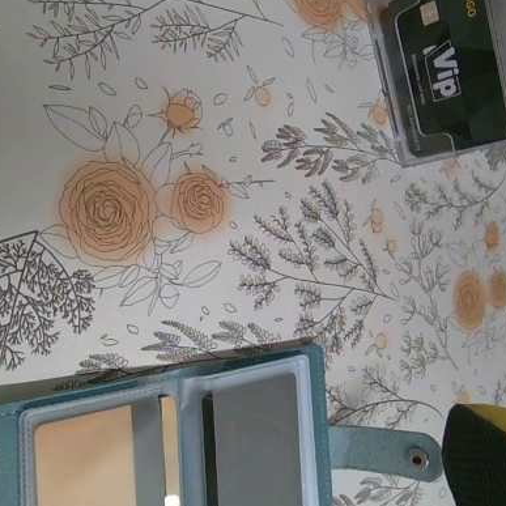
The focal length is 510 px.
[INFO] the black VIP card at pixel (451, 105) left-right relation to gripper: right
